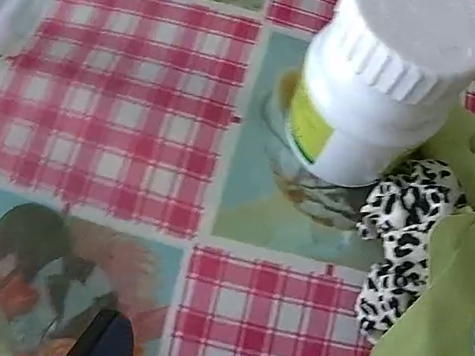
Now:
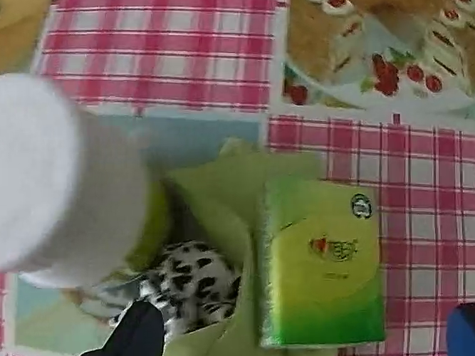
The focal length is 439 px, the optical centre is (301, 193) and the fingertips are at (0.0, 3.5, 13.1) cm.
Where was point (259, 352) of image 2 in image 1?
out of view
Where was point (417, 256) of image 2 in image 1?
out of view
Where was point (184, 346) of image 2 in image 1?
[449, 226]
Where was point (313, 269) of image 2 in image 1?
out of view
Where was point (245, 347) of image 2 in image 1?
out of view
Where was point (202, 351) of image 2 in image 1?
[459, 235]
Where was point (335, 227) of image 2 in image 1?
out of view
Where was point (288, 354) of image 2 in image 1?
out of view
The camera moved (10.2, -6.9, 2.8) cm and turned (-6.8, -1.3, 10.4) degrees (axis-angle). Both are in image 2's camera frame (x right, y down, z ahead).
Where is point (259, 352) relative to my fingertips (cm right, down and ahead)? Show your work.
Same point in image 1: out of view, so can't triangulate
Estimated depth: about 15.5 cm
Right of the camera: about -1.6 cm
Down from the camera: about 5.9 cm
From the fingertips = (right, down, depth) - fingertips = (-1.6, 5.9, 15.5) - (0.0, 3.5, 13.1) = (-1.6, 2.4, 2.4) cm
Is that point where the fingertips would close? no
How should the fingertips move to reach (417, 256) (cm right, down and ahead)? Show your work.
Same point in image 1: out of view, so can't triangulate
Estimated depth: about 19.4 cm
Right of the camera: about 5.3 cm
Down from the camera: about 2.9 cm
From the fingertips = (right, down, depth) - fingertips = (5.3, 2.9, 19.4) - (0.0, 3.5, 13.1) = (5.3, -0.6, 6.3) cm
Is that point where the fingertips would close? no
